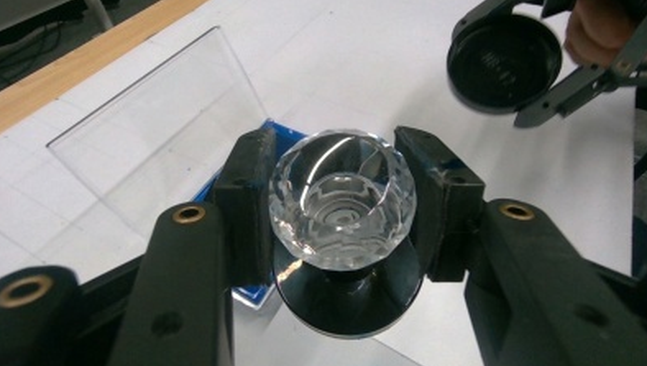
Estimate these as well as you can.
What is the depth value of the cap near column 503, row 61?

7.2 inches.

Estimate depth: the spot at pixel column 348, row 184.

3.8 inches.

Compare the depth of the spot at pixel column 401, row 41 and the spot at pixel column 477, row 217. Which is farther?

The spot at pixel column 401, row 41.

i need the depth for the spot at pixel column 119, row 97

8.0 inches.

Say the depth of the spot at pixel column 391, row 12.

17.4 inches.

